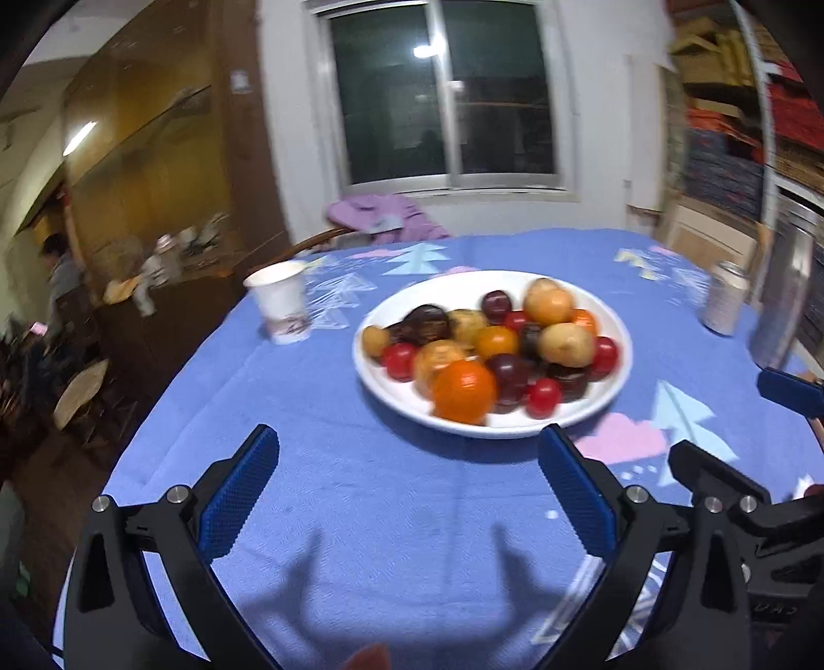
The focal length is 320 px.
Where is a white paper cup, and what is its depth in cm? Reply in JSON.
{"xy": [278, 287], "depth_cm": 32.6}
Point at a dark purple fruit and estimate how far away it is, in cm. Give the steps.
Pixel: (510, 370)
Endpoints: (505, 353), (518, 404)
Span in the image = √((518 − 505)² + (404 − 353)²) = 53 px
Real span ≈ 3.9 cm
Depth = focal length × real span ÷ span in the image = 320 × 3.9 ÷ 53 = 23.5 cm
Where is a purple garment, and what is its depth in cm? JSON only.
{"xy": [359, 213], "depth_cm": 110.7}
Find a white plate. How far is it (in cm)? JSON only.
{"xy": [453, 291], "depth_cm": 38.1}
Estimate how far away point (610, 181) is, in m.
1.153
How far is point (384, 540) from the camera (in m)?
0.166
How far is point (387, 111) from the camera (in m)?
1.221
